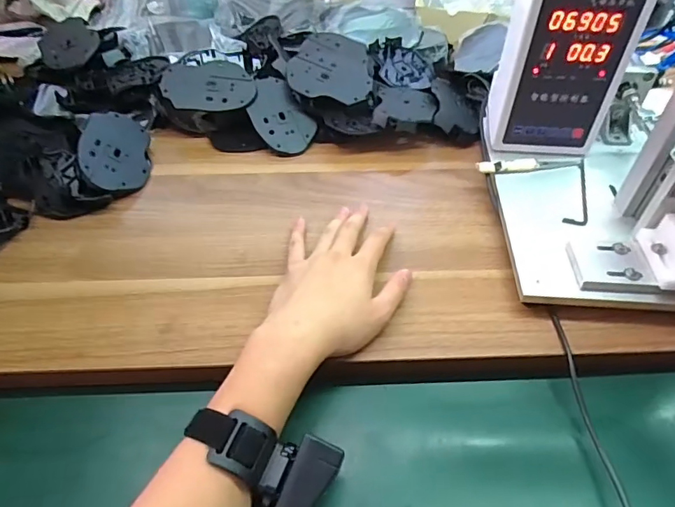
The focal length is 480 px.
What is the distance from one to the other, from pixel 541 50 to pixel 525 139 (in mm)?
97

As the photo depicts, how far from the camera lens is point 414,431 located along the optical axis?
1.211 feet

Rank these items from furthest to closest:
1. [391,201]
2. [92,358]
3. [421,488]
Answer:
[391,201]
[92,358]
[421,488]

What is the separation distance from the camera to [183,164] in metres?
0.568

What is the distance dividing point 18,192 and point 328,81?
14.52 inches

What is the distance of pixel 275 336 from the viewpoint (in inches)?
13.59

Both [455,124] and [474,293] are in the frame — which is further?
[455,124]

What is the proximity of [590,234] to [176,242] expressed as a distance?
0.399 metres

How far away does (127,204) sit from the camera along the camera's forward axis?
0.525 meters

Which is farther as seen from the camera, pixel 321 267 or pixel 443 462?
pixel 321 267

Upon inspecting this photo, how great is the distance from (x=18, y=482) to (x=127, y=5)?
2.793 ft

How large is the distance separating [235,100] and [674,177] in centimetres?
45.9

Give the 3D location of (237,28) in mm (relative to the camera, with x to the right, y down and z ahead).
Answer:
(-159, -357, 761)

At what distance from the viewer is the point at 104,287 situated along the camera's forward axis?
0.438 meters

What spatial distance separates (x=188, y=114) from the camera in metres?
0.593

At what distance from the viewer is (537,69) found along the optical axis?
0.471 metres

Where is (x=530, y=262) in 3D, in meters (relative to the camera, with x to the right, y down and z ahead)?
(0.171, 0.008, 0.425)

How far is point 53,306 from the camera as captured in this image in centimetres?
42.4

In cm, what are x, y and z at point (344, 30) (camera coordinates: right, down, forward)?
(1.0, -33.6, 72.2)

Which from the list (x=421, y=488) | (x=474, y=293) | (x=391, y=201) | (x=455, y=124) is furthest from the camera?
(x=455, y=124)

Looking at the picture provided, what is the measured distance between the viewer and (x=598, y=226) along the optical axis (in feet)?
1.493

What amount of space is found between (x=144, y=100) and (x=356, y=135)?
26.9 centimetres

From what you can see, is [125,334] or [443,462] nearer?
[443,462]
